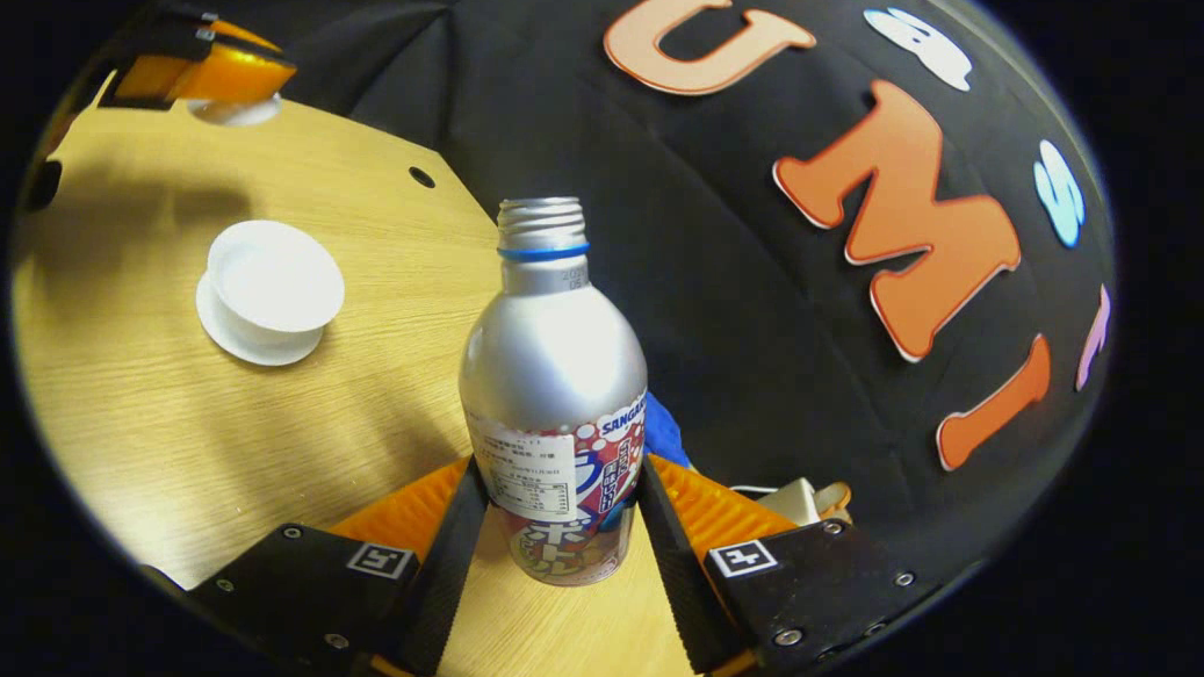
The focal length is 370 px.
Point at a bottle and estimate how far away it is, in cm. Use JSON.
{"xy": [554, 383], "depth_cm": 9.4}
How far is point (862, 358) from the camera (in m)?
0.363
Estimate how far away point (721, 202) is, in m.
0.430
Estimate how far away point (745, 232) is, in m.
0.427
